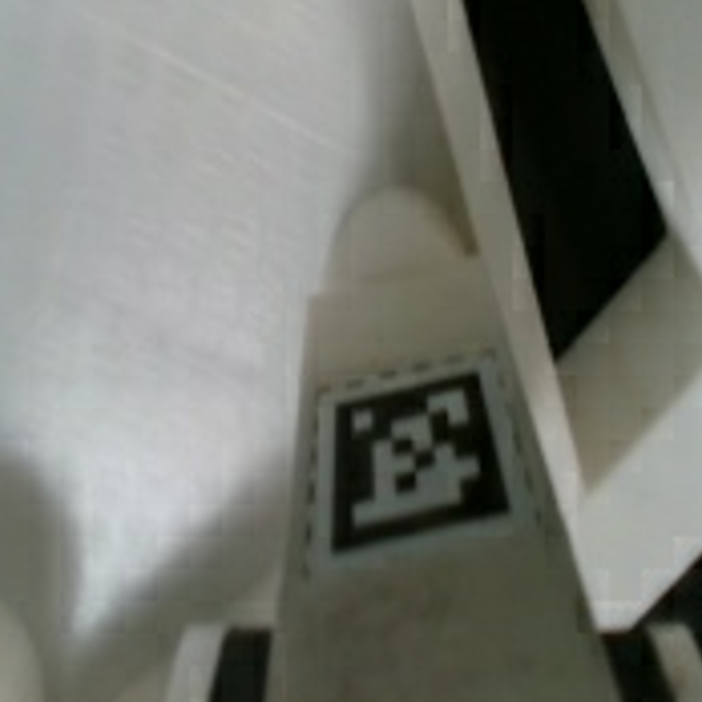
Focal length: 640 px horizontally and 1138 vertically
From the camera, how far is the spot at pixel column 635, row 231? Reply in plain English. It's 12.7 centimeters away.
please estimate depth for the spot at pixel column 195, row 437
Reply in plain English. I'd estimate 14.5 centimeters.
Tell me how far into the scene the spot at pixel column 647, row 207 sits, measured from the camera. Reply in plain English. The depth is 12.5 centimeters.
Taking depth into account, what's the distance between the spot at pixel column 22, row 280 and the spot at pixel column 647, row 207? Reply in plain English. That's roughly 12.9 centimeters.
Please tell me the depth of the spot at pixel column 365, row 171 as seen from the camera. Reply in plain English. It's roughly 12.8 centimeters from the lens.
